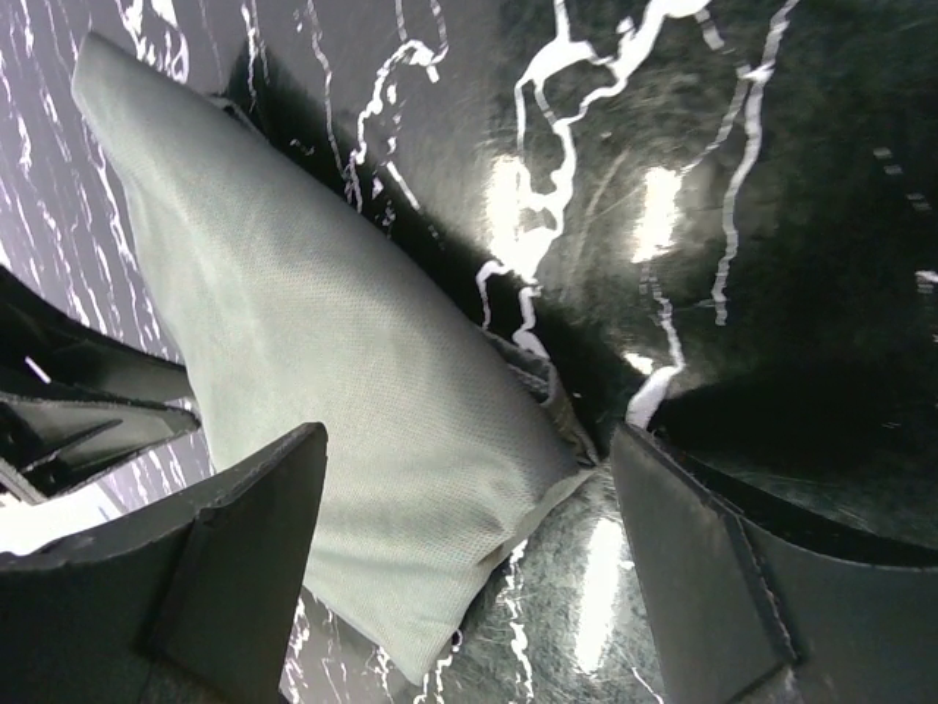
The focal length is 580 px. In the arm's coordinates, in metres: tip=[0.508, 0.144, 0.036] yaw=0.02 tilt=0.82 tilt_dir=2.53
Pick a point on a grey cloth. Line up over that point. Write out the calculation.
Grey cloth: at (301, 319)
Spot straight below the gripper: (475, 428)
Error right in the image ~ -0.074 m
Error up in the image ~ 0.014 m
Image right, in the arm's axes = (cos(yaw), sin(yaw)) = (cos(0.02), sin(0.02)) = (1.000, 0.020)
Image up, in the arm's axes = (-sin(yaw), cos(yaw)) = (-0.020, 1.000)
Move = error right * image right + error up * image up = -0.074 * (1.000, 0.020) + 0.014 * (-0.020, 1.000) = (-0.074, 0.013) m
Target = tip + move = (0.508, 0.144) + (-0.074, 0.013) = (0.434, 0.157) m
Length of the move = sqrt((-0.074)**2 + 0.013**2) = 0.075 m
Lined up before moving (within 0.02 m)? 0.075 >= 0.02, so no
